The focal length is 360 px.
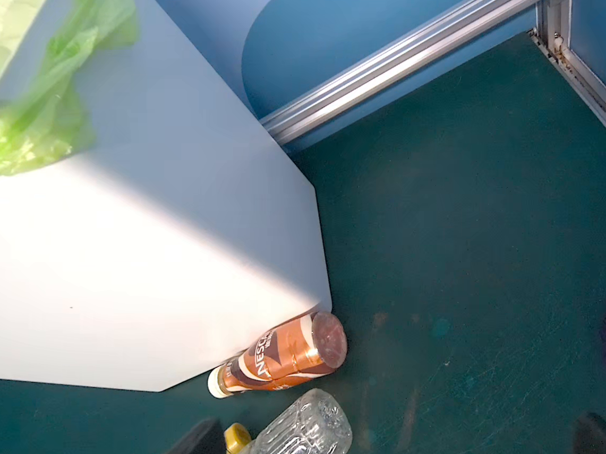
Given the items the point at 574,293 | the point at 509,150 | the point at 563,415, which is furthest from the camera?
the point at 509,150

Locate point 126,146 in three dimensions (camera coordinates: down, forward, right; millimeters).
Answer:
(-44, 239, -97)

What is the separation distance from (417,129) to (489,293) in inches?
9.27

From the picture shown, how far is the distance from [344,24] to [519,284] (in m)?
0.347

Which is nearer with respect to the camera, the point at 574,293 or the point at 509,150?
the point at 574,293

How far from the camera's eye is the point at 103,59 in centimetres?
25.0

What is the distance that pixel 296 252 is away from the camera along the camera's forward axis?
39.2 cm

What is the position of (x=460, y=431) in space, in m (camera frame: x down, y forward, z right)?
(0.166, 0.285, 0.136)

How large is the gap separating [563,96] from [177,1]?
1.430 ft

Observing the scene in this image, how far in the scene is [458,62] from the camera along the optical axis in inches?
18.44

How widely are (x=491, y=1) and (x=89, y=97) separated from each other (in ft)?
1.306

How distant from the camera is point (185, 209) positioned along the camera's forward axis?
0.867 ft

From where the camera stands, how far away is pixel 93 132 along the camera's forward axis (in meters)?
0.218

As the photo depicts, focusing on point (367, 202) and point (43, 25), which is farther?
point (367, 202)

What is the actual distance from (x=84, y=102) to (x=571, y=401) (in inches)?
14.84

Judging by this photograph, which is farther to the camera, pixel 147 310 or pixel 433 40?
pixel 433 40

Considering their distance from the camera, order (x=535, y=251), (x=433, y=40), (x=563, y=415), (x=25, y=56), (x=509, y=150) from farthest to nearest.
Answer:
(x=433, y=40) > (x=509, y=150) > (x=535, y=251) > (x=563, y=415) > (x=25, y=56)

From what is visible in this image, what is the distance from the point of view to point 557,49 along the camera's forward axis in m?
0.415

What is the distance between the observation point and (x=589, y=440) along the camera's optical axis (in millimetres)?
72

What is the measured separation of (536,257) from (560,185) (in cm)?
7.9

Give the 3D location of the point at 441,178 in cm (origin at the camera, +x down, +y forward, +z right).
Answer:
(-5.6, 40.6, 16.8)

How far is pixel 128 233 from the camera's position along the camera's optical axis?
0.252 meters

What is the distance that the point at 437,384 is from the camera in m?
0.312
